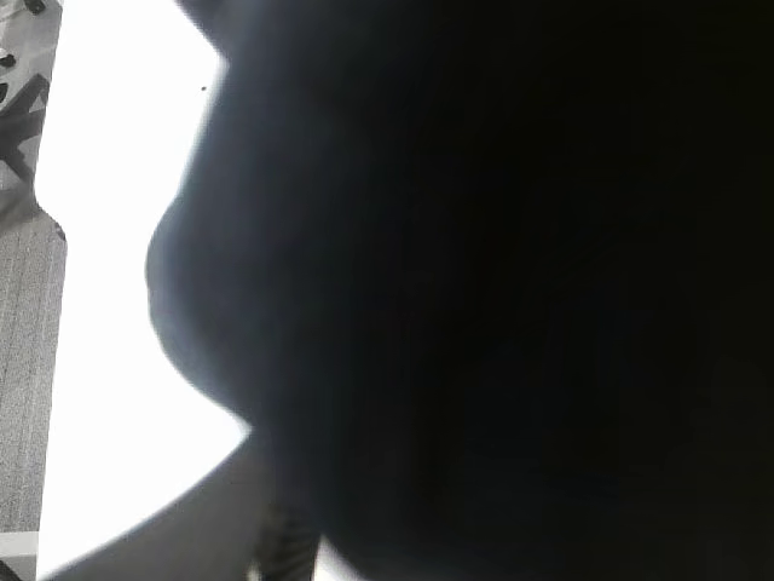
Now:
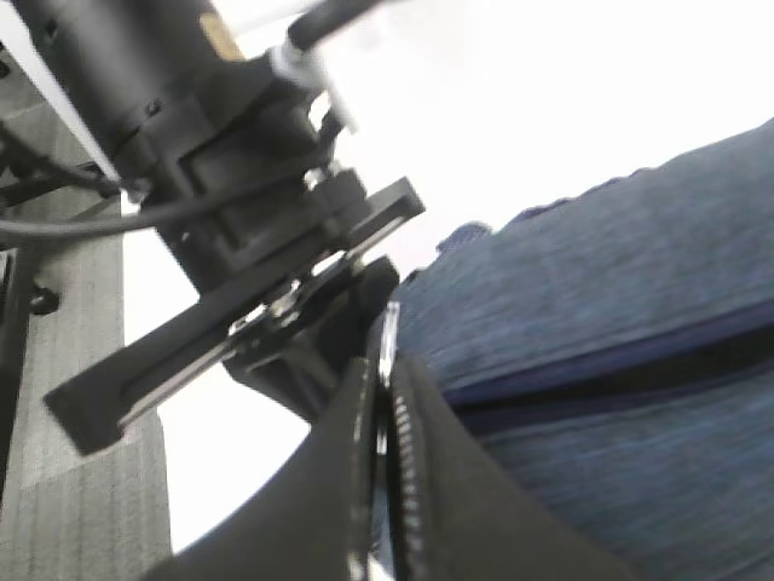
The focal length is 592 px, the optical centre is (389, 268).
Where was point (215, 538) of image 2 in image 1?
on the gripper
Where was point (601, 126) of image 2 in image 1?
out of view
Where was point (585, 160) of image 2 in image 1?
out of view
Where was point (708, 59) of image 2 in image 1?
out of view
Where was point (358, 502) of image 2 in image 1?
on the gripper
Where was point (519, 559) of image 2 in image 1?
on the gripper
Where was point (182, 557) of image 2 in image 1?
on the gripper
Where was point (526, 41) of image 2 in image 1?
out of view
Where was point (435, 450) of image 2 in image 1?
on the gripper
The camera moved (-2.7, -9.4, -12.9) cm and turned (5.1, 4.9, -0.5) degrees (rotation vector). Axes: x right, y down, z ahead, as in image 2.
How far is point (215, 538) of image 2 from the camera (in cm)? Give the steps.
Same point in image 1: it moves with the camera, so can't triangulate
Depth: about 6.3 cm
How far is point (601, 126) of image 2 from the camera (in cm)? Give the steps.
Same point in image 1: out of view, so can't triangulate
Depth: about 47.1 cm
